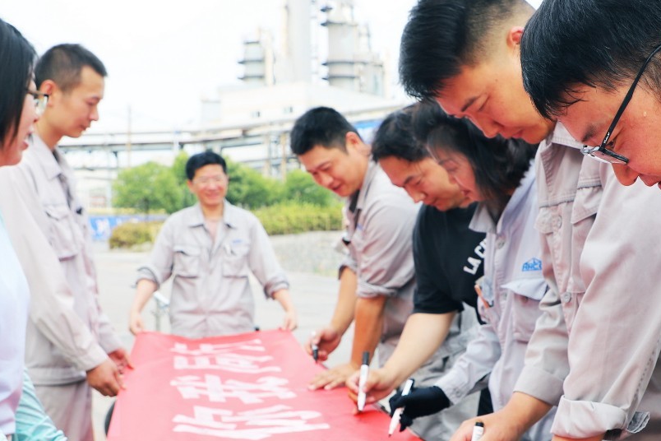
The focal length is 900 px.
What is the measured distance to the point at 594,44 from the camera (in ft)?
3.22

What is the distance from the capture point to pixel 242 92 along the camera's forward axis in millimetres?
44347

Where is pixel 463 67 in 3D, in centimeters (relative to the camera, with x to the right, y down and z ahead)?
(26, -30, 175)

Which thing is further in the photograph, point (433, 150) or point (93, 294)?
point (93, 294)

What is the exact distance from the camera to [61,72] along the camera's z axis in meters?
3.19

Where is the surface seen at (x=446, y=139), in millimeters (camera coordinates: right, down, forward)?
(277, -193, 2150)

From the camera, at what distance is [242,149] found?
4148cm

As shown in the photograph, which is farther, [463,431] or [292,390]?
[292,390]

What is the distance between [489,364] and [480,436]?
2.26 ft

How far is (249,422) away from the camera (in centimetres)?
268

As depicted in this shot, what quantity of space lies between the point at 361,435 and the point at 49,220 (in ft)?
4.35

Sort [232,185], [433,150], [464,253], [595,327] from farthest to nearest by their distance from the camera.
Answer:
1. [232,185]
2. [464,253]
3. [433,150]
4. [595,327]

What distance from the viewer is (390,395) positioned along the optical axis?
2888 mm

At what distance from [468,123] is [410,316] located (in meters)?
0.96

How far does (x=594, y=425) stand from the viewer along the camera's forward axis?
1.40 metres

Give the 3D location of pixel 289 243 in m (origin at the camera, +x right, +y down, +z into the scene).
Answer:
(-0.80, 0.49, 18.67)

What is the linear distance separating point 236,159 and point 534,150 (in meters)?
39.0

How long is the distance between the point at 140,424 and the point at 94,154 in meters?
49.5

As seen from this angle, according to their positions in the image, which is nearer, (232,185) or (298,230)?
(298,230)

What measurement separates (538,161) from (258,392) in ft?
5.46

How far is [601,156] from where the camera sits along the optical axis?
1.06m

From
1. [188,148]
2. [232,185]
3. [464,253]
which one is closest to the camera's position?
[464,253]

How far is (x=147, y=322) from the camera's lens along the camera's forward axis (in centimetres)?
963
